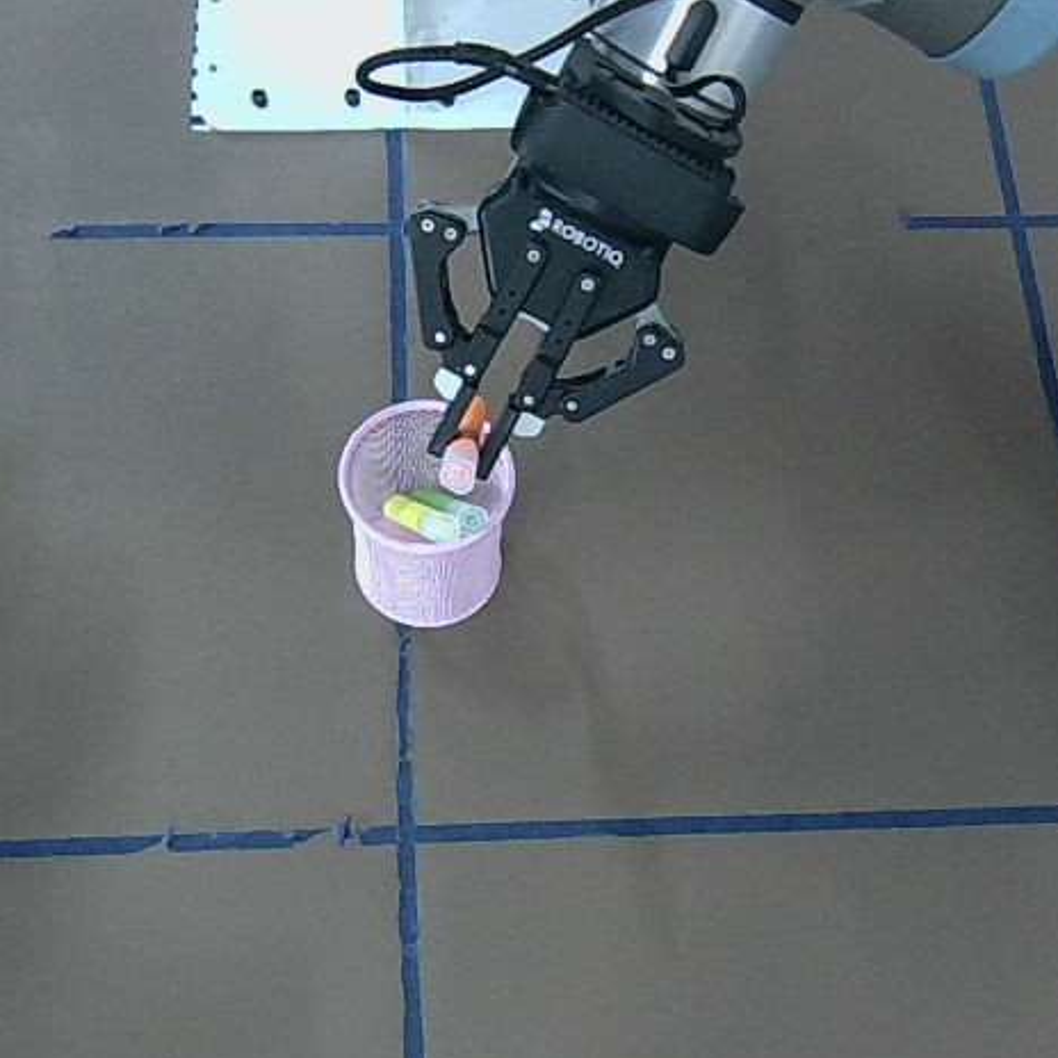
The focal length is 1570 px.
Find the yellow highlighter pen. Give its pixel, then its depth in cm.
(441, 527), 79.2 cm
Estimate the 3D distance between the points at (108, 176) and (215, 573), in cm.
29.8
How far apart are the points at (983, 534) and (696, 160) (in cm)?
43.0
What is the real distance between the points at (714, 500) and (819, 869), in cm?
22.7
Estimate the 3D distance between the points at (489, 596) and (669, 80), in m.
0.358
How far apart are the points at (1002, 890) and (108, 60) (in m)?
0.767
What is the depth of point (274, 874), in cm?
82.2
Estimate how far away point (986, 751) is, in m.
0.872
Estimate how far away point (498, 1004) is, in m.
0.801
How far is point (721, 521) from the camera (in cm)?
92.2
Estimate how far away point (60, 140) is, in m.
1.015
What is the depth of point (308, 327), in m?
0.963
